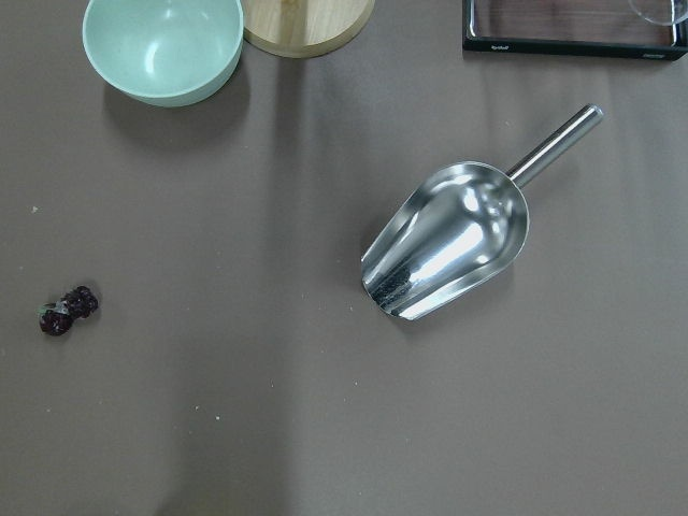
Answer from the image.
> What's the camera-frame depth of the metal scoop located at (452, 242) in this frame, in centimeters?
Measured from the camera, the metal scoop located at (452, 242) is 41.8 centimeters away.
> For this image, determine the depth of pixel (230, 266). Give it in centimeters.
Pixel (230, 266) has a depth from the camera of 43.6 centimeters.
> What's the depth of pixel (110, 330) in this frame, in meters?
Relative to the camera, pixel (110, 330) sits at a depth of 0.424 meters.
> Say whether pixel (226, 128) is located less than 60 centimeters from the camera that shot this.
Yes.
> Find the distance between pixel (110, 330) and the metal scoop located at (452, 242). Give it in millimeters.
The real-world distance between pixel (110, 330) and the metal scoop located at (452, 242) is approximately 300 millimeters.
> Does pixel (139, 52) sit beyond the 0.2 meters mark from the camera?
Yes.
